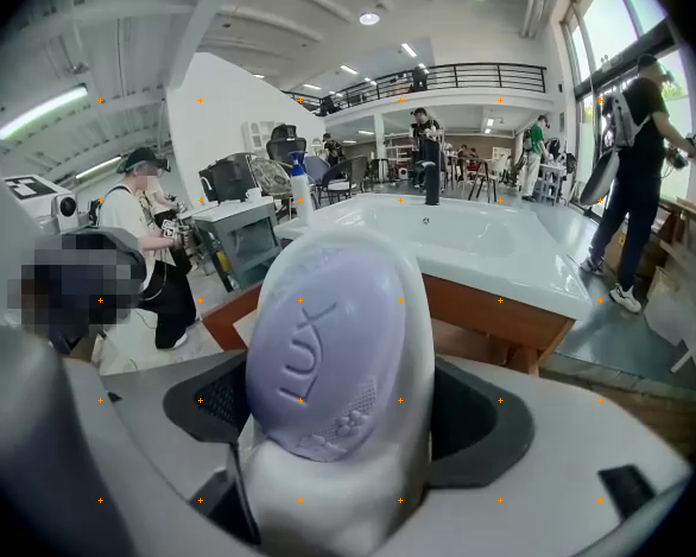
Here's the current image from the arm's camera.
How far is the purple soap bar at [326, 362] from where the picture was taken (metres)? The camera is 0.061 m from the purple soap bar at [326, 362].
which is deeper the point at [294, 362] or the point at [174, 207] The farther one is the point at [174, 207].
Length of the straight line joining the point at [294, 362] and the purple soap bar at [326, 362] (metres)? ~0.012 m
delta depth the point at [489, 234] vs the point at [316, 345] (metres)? by 0.307 m
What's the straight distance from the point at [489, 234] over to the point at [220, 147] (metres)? Roughly 3.918 m.
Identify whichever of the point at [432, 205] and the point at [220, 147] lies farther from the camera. The point at [220, 147] is farther.
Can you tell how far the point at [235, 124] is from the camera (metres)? Depth: 2.420 m.
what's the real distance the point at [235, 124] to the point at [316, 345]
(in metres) It comes to 4.381 m.
